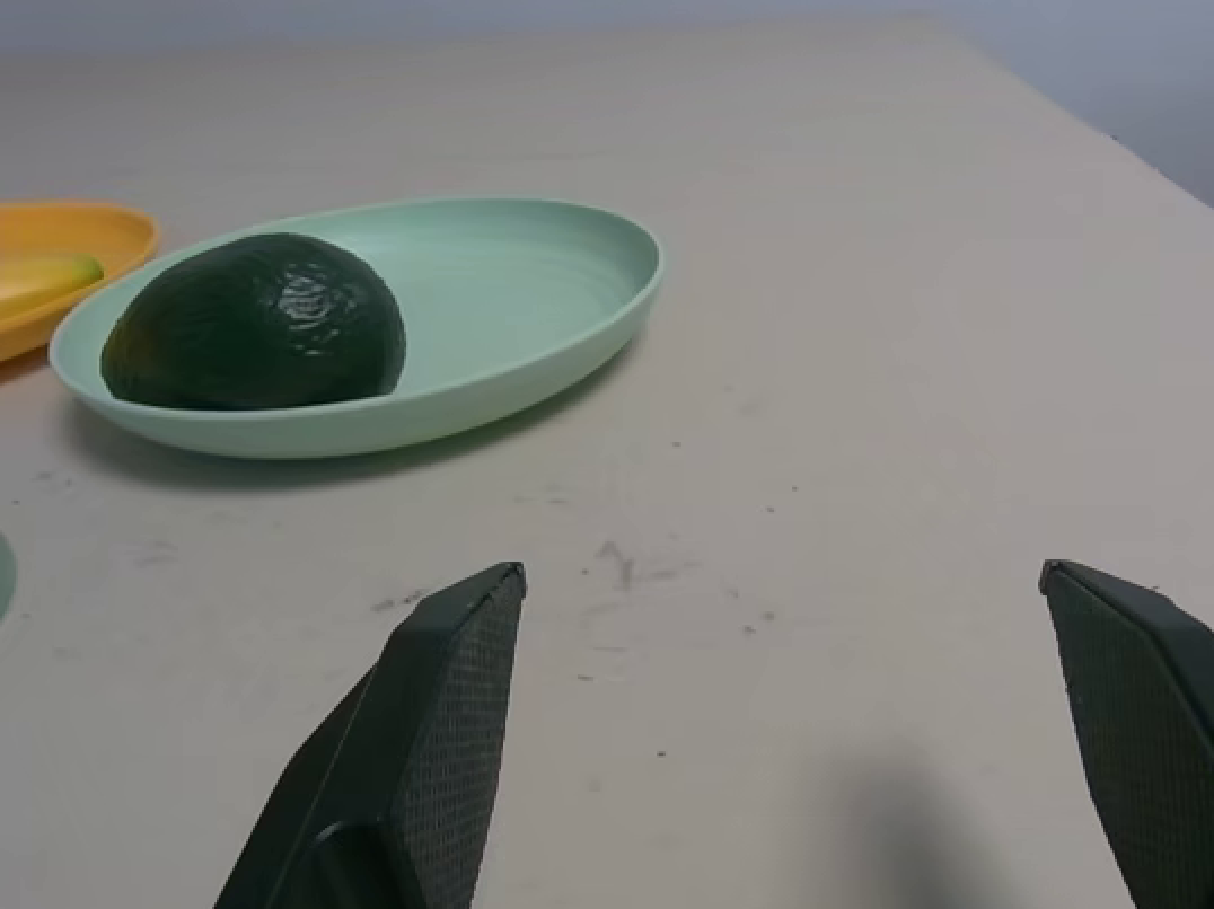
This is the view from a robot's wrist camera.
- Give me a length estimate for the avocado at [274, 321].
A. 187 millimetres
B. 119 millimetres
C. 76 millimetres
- C
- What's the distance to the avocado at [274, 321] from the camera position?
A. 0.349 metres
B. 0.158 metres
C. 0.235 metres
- C
